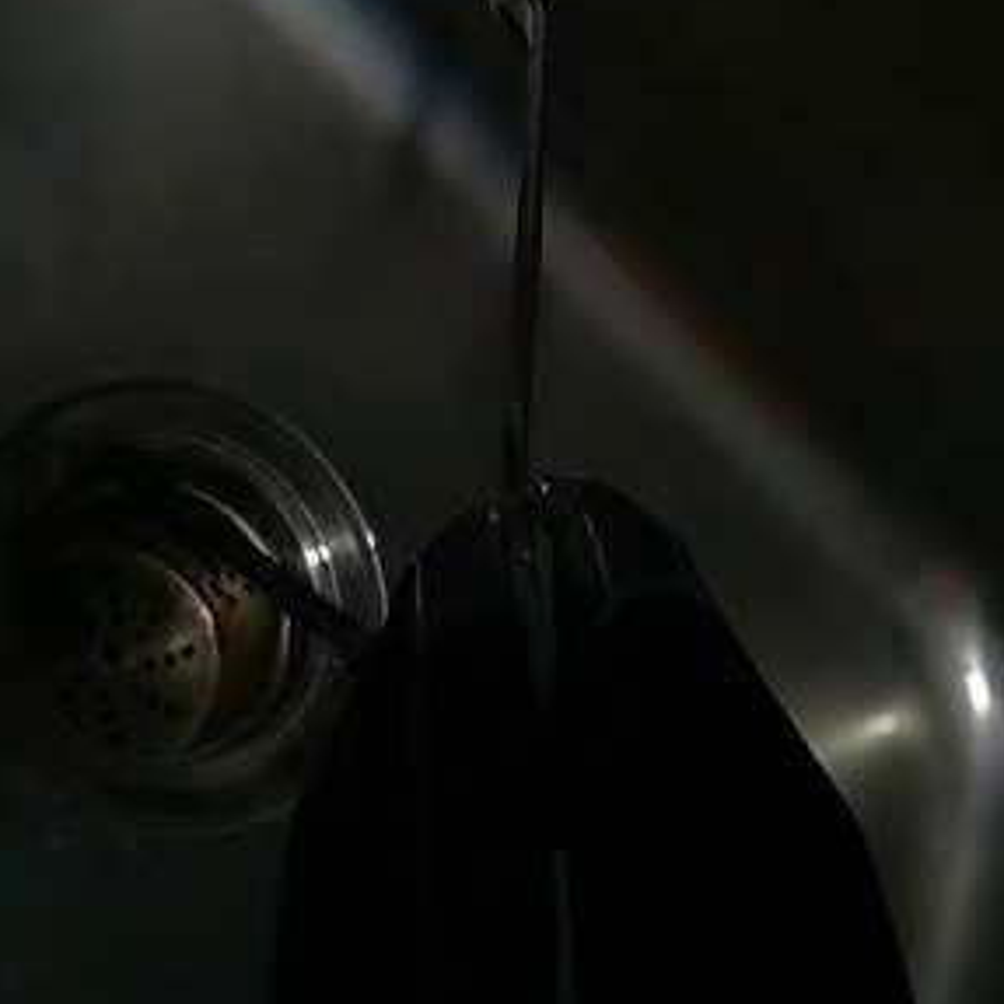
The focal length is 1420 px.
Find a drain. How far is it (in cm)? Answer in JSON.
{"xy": [173, 589], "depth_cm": 33.2}
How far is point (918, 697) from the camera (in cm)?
39.3
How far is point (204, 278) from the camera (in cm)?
35.9
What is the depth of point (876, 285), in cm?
37.5
